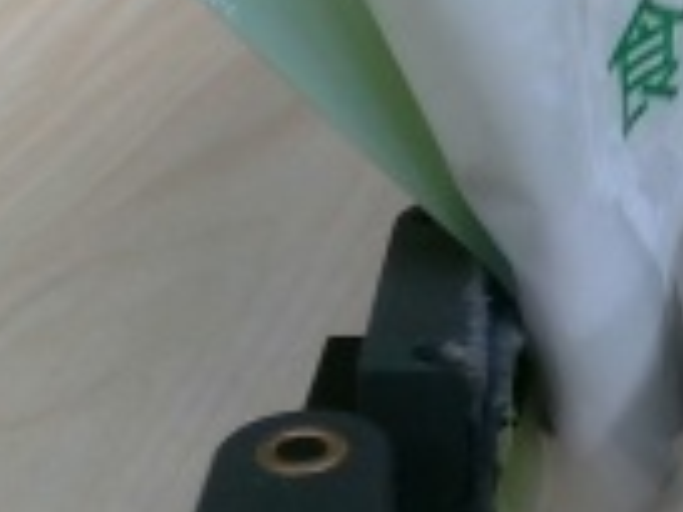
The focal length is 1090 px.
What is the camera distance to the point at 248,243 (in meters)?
0.21

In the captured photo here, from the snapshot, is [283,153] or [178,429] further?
[283,153]

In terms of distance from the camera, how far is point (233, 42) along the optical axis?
243 millimetres

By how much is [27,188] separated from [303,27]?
155 millimetres

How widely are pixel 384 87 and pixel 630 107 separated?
20 millimetres

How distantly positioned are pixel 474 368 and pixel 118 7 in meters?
0.19

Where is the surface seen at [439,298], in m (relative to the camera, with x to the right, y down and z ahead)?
(0.008, 0.003, 0.084)

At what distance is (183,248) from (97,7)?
0.231 feet

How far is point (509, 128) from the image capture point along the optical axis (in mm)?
77

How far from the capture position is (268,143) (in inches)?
8.89

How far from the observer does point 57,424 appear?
0.19 m

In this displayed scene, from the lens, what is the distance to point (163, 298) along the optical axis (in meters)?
0.20

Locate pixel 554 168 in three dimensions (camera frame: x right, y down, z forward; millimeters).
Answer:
(16, -6, 79)

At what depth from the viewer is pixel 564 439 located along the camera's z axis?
91mm

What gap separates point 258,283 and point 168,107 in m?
0.05

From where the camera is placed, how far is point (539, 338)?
0.286 feet

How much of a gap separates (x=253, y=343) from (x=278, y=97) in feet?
0.20

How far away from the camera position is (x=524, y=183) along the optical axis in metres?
0.08

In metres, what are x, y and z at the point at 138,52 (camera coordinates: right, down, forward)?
(-0.042, -0.044, 0.241)
